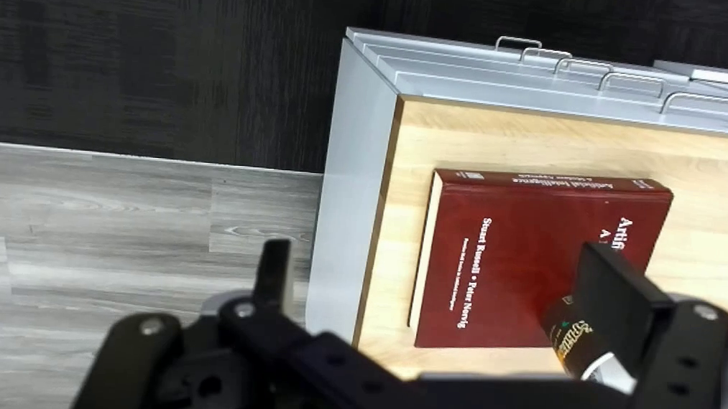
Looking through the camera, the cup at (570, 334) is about 21in away.
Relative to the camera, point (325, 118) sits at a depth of 54in.
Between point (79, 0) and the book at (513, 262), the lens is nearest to the book at (513, 262).
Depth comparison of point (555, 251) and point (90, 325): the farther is point (90, 325).
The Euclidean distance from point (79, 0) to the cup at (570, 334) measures 48in.
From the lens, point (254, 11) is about 49in away.
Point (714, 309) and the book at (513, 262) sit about 17in from each other.
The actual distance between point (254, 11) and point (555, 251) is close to 38in.
